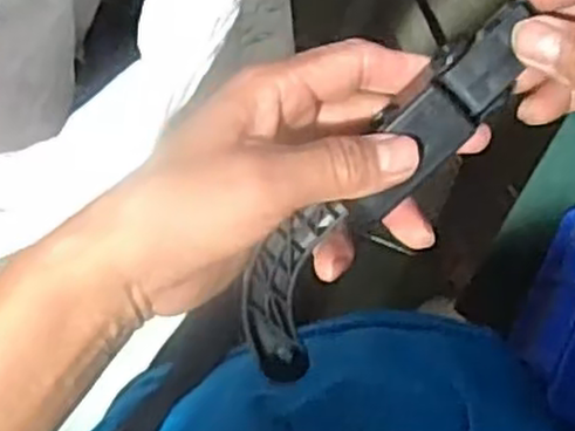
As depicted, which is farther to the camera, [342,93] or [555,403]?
[555,403]

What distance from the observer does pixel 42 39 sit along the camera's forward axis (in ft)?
3.03

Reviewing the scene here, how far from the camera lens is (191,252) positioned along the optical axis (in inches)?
11.67

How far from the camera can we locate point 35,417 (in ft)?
1.04

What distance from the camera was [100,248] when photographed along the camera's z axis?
0.30 m

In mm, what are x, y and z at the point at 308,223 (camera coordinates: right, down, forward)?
(8, 3, 344)

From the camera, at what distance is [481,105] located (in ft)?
1.02

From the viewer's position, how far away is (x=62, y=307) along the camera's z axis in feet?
1.01

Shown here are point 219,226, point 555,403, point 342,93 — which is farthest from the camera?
point 555,403

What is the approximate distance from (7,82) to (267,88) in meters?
0.66

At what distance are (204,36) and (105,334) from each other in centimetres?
16.9

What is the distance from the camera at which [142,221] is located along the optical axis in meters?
0.30

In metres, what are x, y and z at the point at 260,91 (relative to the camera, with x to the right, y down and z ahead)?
(-0.009, -0.044, 0.310)

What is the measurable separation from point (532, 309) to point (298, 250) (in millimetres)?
225

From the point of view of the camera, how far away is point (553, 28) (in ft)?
0.97

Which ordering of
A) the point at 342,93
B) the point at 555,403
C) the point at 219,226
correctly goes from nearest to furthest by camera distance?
the point at 219,226
the point at 342,93
the point at 555,403

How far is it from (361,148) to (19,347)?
0.13m

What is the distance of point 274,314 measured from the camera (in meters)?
0.36

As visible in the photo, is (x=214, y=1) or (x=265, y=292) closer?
(x=265, y=292)

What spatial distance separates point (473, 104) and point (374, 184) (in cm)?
4.9

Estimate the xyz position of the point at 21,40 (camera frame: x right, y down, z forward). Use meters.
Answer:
(-0.256, -0.170, 0.869)

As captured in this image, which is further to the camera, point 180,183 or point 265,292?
point 265,292

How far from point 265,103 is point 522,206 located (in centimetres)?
27.1
